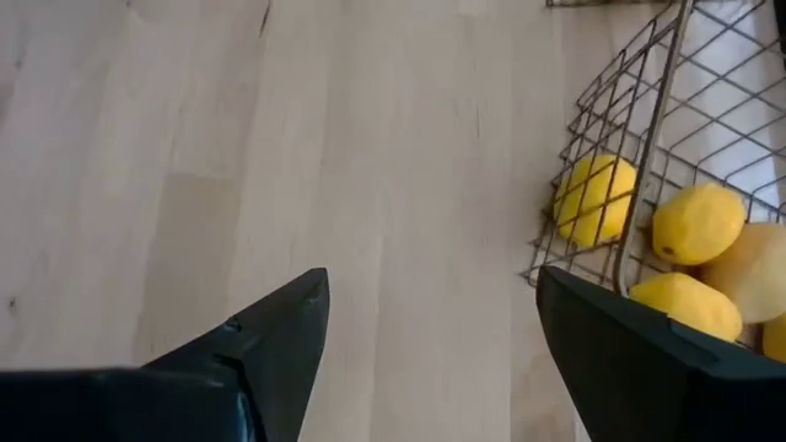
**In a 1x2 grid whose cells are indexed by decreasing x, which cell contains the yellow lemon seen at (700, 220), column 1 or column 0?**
column 0

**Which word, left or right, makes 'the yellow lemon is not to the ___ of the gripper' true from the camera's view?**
left

